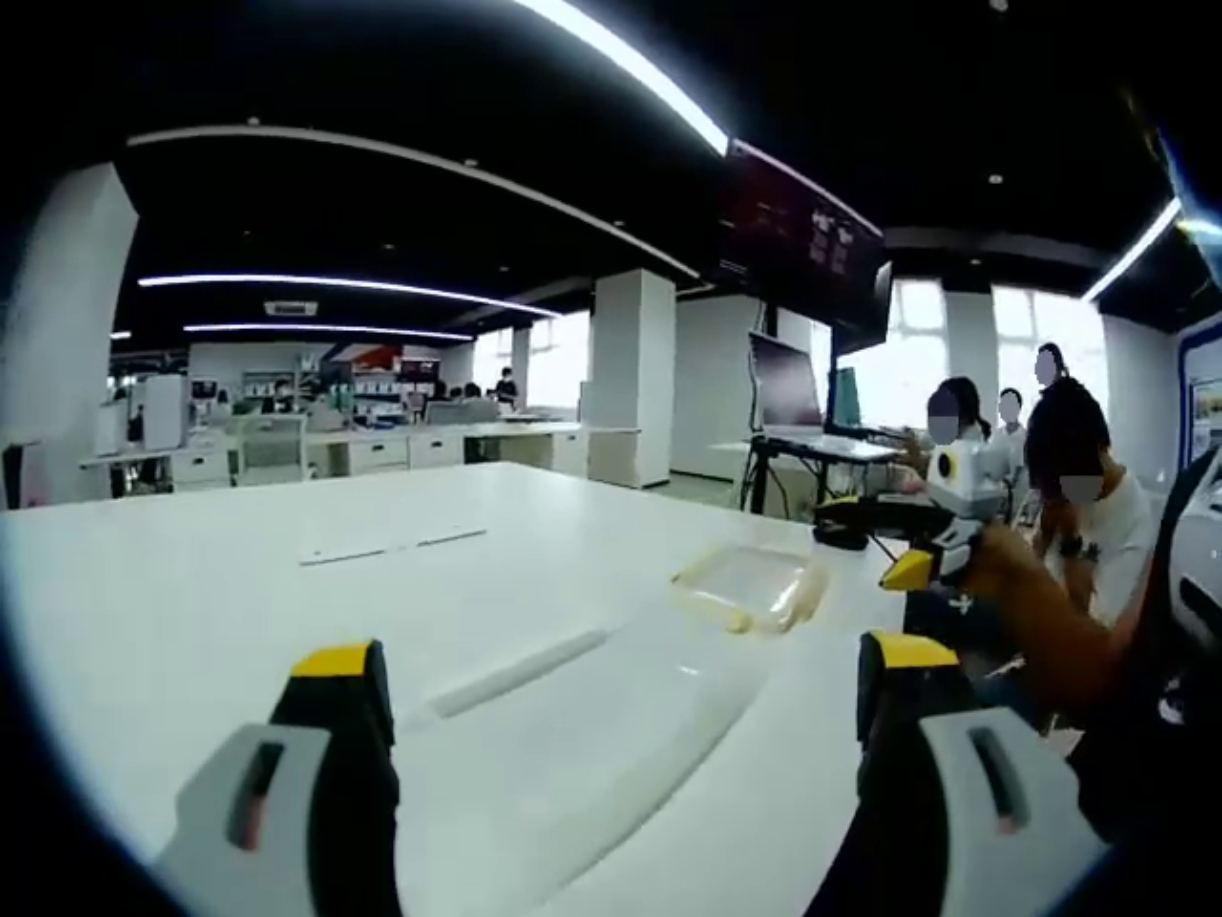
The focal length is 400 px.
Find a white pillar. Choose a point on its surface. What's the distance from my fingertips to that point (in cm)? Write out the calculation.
Where the fingertips would meet: pixel (613, 612), depth ≈ 12.4 cm
White pillar: pixel (631, 392), depth ≈ 451.7 cm
Ahead = object depth - fingertip depth = 451.7 - 12.4 = 439.3 cm
Right of the fingertips ≈ 10.8 cm
Down from the fingertips ≈ -77.1 cm
Total distance = √(ahead² + right² + down²) = √(439.3² + 10.8² + (-77.1)²) = 446.1 cm
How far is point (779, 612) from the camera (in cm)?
36.7
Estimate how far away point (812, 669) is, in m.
0.274
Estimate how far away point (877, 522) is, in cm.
35.2
